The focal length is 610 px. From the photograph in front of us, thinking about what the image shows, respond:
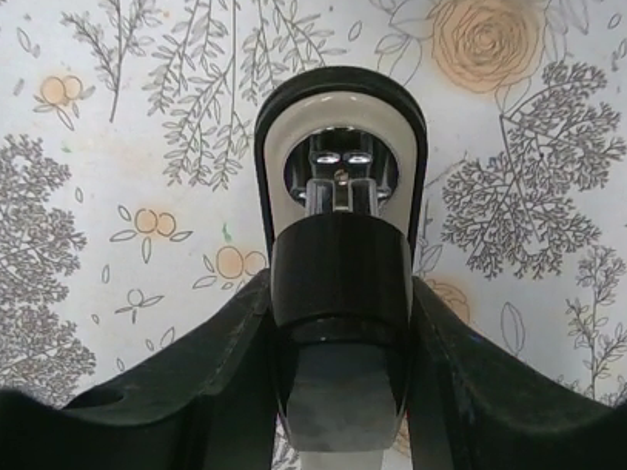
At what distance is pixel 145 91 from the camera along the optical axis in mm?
231

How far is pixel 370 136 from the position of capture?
136mm

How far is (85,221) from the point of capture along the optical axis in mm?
243

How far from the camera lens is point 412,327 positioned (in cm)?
12.1

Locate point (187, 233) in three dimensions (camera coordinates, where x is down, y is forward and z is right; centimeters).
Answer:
(-0.1, 23.9, -4.9)

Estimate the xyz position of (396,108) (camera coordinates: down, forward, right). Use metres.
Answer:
(-0.028, 0.134, 0.019)

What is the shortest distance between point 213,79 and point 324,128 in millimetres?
107

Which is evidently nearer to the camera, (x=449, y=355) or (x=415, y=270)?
(x=449, y=355)

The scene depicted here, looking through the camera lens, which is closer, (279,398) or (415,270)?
(279,398)

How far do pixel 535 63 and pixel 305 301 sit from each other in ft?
0.507

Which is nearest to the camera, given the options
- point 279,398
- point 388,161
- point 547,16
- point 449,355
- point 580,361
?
point 449,355

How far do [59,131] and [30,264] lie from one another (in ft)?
0.181

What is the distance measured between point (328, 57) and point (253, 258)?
0.267ft

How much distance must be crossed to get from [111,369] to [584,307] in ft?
0.623

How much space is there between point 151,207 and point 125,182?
0.046 ft

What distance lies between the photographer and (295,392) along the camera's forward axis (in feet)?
0.372

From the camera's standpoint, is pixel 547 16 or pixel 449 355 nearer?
pixel 449 355

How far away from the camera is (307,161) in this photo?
139 millimetres

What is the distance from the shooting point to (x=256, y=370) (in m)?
0.108

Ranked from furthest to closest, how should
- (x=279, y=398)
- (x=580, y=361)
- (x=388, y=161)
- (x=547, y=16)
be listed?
(x=580, y=361), (x=547, y=16), (x=388, y=161), (x=279, y=398)

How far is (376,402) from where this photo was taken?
0.116m

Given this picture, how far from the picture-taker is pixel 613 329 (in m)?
0.227

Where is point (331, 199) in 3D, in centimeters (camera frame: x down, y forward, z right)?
(-0.7, 12.7, 0.4)
